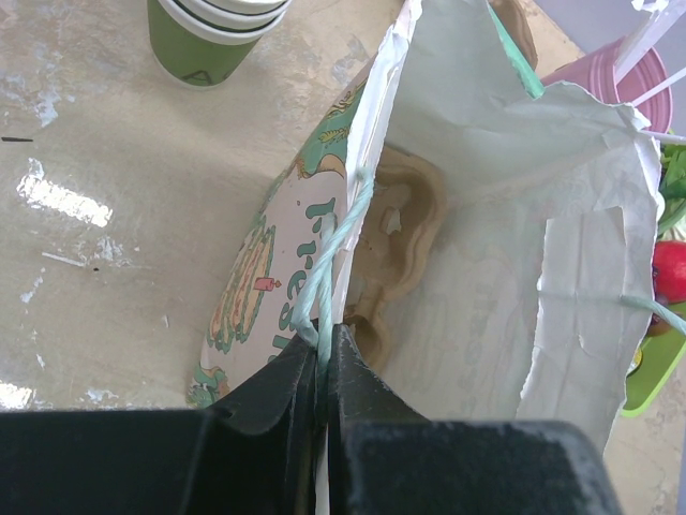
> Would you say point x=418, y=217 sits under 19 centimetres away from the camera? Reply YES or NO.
NO
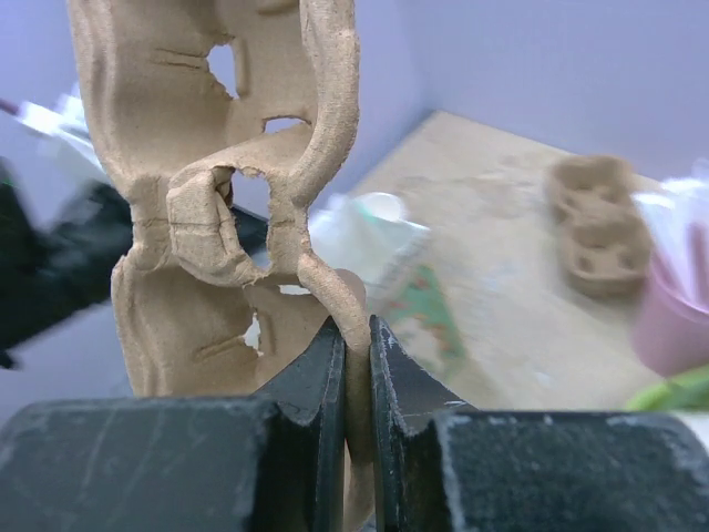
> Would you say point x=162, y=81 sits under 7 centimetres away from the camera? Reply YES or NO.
NO
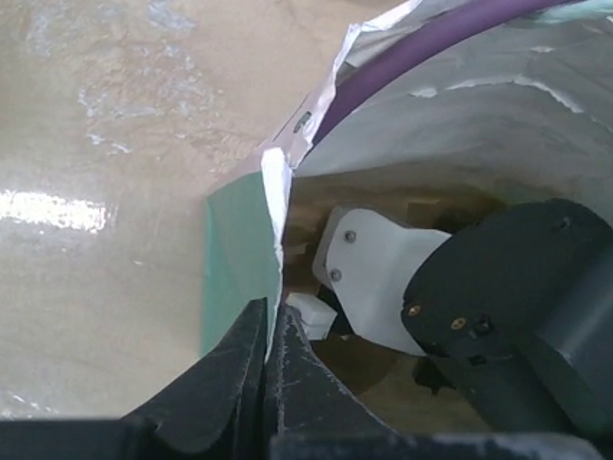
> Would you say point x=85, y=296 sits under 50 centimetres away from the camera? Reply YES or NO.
YES
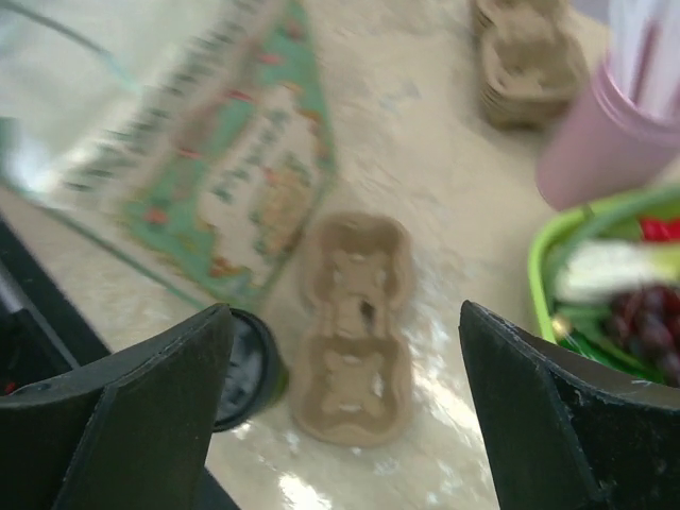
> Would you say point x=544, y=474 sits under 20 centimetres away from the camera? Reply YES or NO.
YES
